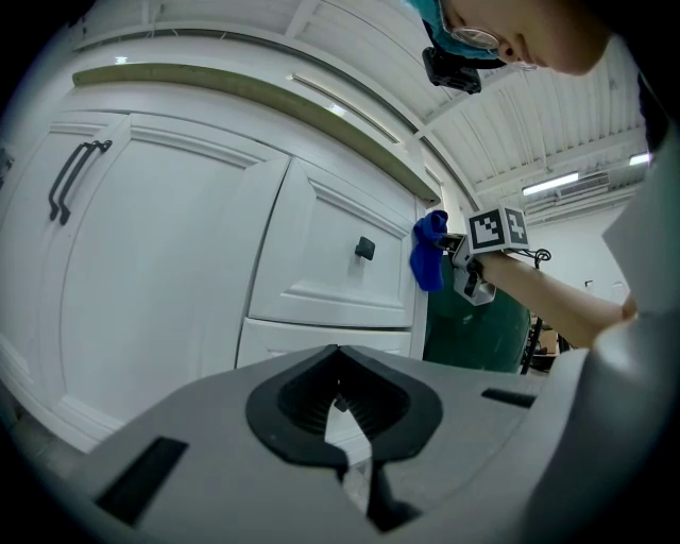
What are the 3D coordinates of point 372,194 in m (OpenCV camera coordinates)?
(0.064, -0.143, 0.276)

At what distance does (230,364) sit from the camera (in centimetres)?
13.6

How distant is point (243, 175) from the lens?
0.544 ft

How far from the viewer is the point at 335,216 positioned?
0.23 m

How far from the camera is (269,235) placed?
175 millimetres

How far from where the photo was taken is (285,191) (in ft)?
0.62

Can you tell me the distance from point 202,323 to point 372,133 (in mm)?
398

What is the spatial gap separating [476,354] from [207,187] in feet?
3.52

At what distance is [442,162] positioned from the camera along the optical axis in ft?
6.80

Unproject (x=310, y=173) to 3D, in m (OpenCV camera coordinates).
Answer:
(-0.039, -0.144, 0.211)

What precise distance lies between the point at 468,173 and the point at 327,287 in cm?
369.8

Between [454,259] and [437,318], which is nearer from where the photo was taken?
[454,259]

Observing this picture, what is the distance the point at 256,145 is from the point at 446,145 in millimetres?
3082

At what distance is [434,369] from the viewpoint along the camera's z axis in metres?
0.07

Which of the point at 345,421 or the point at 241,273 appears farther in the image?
the point at 345,421

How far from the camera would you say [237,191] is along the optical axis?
0.16m

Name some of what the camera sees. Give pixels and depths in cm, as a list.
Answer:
- cloth (429, 250): 31.0 cm

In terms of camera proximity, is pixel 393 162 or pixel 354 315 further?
pixel 393 162
